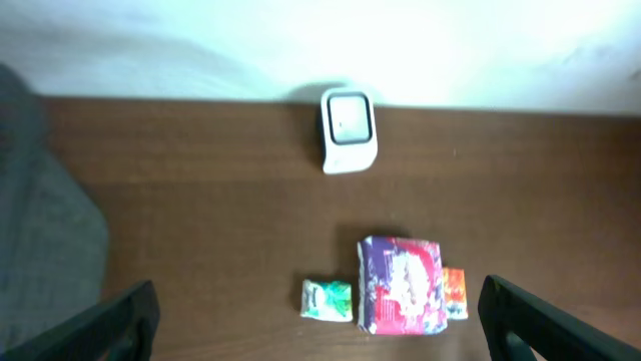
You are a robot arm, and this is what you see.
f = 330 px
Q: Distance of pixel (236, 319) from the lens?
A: around 18.3 inches
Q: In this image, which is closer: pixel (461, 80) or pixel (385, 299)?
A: pixel (385, 299)
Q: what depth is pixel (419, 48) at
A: around 20.2 inches
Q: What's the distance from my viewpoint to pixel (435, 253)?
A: around 19.8 inches
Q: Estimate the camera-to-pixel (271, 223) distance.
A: around 20.6 inches
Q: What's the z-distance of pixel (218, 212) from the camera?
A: around 20.1 inches
